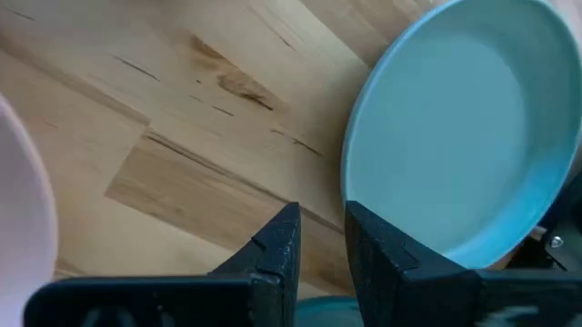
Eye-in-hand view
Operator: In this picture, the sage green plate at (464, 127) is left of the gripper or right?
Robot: right
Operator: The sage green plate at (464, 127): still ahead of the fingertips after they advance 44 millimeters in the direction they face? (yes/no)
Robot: yes
